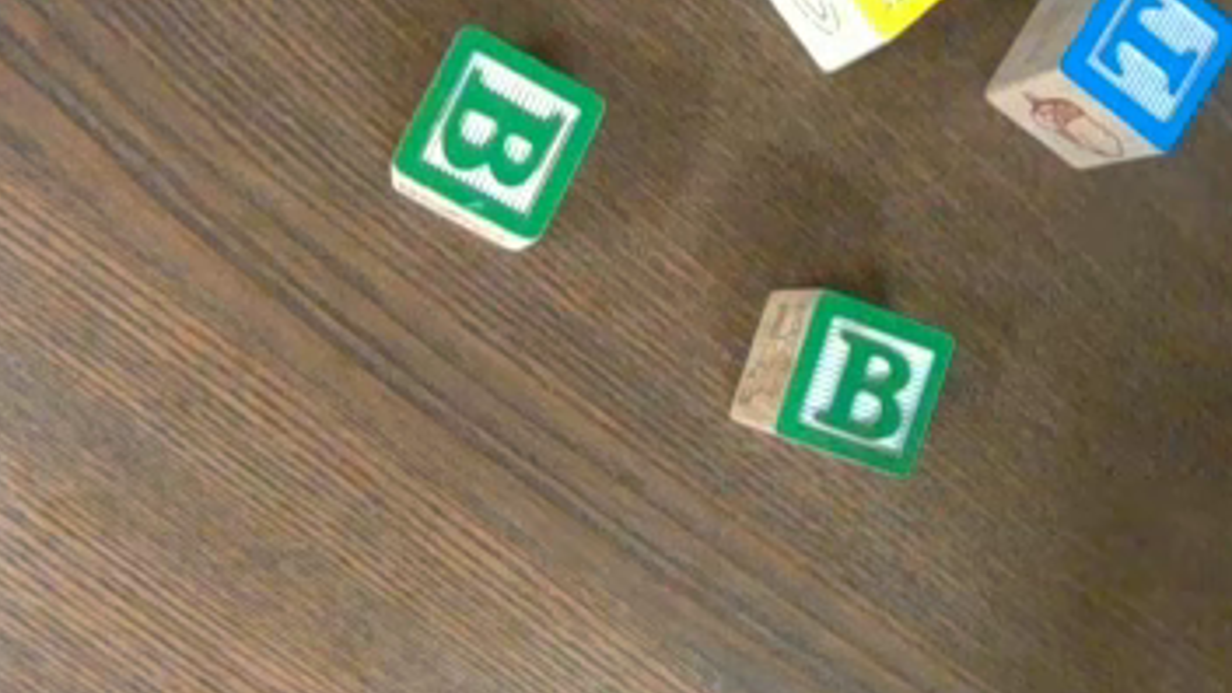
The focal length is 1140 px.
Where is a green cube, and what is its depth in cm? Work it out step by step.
Position in the image: (505, 124)
Opposite edges: (456, 222), (536, 62)
Size in the image = √((536 − 456)² + (222 − 62)²) = 179 px
Real size ≈ 3.2 cm
Distance = focal length × real size / size in the image = 1140 × 3.2 / 179 = 20.4 cm
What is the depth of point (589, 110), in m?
0.208
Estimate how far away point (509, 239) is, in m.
0.212
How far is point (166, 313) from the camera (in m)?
0.227
